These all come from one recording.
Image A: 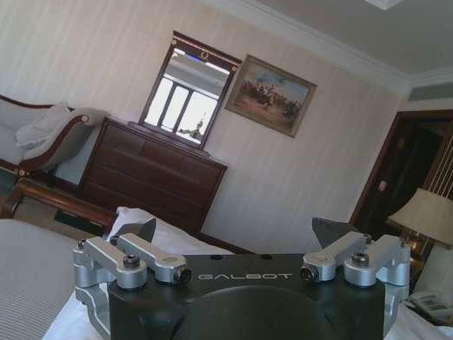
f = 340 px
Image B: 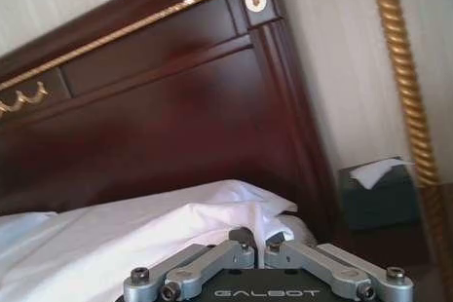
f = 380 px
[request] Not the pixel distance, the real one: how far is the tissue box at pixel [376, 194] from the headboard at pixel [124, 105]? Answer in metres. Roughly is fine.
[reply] 0.7 meters
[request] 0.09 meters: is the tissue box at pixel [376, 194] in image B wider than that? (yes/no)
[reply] yes
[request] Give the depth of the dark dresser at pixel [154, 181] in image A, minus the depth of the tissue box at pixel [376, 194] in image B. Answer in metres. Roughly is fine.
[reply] 2.3 meters
